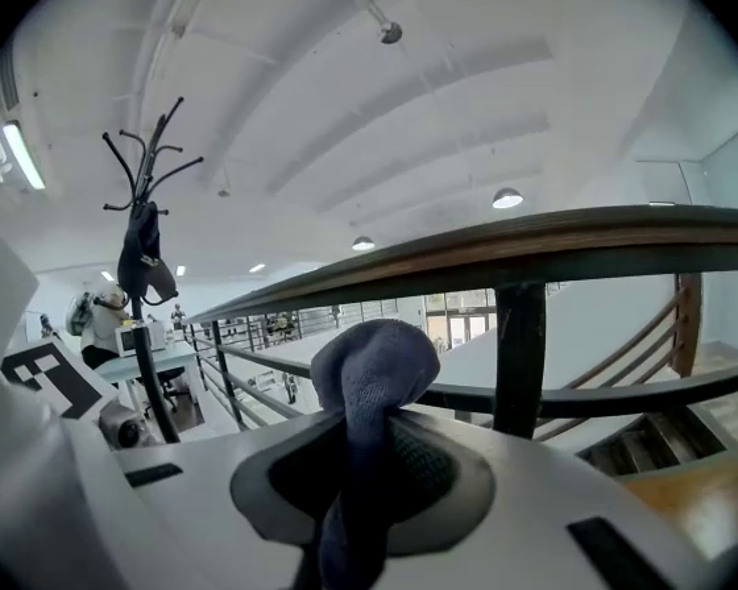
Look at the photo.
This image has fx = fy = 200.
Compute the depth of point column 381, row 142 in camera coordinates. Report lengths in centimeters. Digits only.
371.6
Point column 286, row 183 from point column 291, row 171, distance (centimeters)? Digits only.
40.3
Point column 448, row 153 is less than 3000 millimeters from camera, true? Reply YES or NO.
NO.
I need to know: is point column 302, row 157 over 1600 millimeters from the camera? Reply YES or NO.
YES.
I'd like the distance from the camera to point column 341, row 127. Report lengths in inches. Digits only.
125.6
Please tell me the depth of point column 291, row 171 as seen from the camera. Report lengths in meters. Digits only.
4.074
